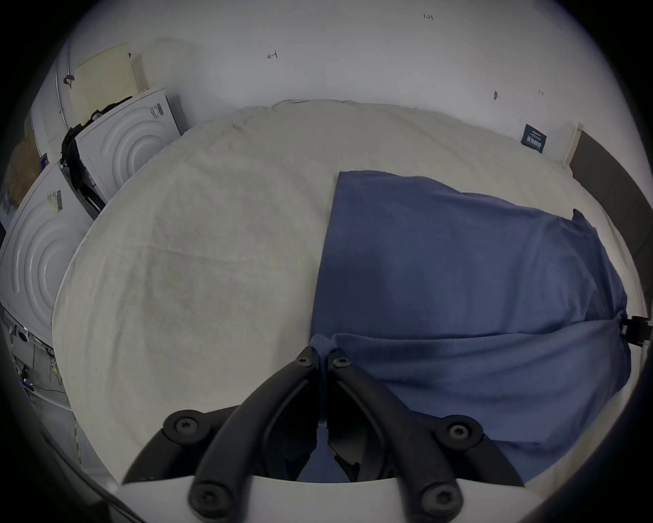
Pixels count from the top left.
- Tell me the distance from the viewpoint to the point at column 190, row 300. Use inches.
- 5.5 in
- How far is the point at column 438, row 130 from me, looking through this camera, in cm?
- 35.2 cm
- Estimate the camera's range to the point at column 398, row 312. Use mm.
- 125 mm
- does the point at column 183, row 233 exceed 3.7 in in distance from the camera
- Yes
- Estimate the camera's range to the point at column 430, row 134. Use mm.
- 325 mm
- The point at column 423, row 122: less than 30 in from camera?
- Yes
